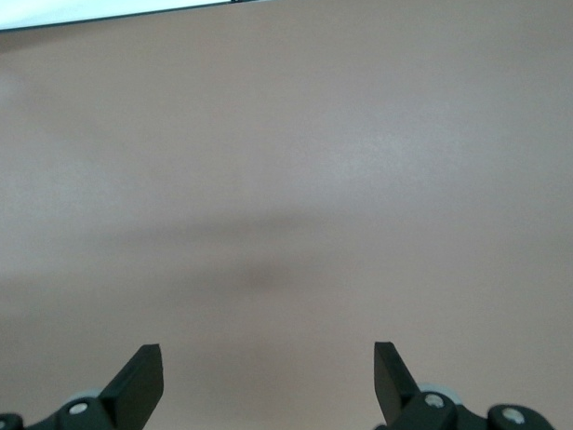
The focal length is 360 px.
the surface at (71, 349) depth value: 63.0 centimeters
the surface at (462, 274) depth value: 54.6 centimeters
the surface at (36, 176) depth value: 61.0 centimeters
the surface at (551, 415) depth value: 54.9 centimeters
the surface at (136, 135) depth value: 58.5 centimeters
